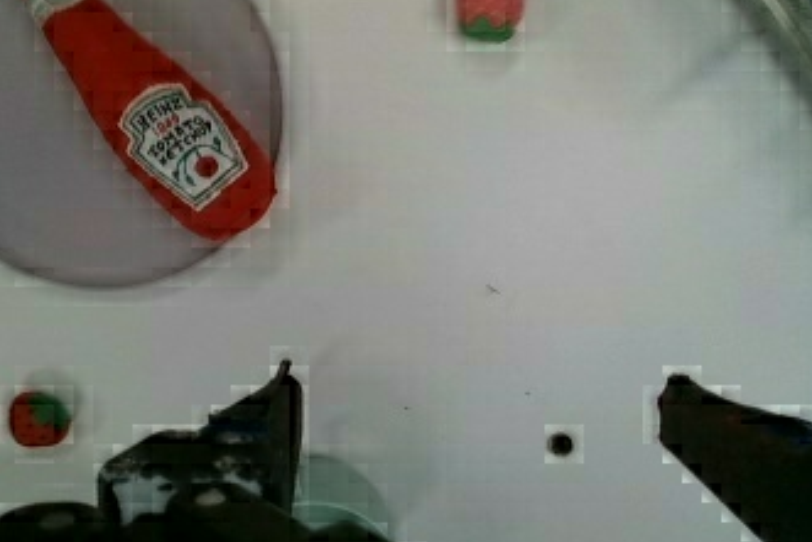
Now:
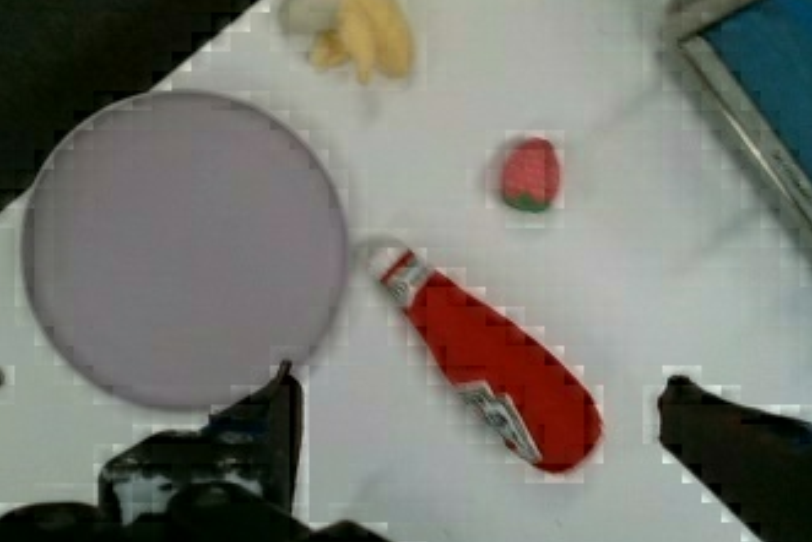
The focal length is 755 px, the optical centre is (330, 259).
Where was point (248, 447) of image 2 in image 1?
on the gripper
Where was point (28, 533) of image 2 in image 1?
on the gripper
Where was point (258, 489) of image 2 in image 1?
on the gripper
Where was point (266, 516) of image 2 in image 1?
on the gripper
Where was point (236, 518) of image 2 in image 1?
on the gripper
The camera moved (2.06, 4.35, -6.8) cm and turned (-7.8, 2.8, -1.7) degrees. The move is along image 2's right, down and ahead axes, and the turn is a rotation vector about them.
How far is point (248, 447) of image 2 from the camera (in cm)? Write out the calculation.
In image 1: it moves with the camera, so can't triangulate
Depth ≈ 11.8 cm
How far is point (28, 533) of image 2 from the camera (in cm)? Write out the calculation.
In image 1: it moves with the camera, so can't triangulate
Depth ≈ 9.3 cm
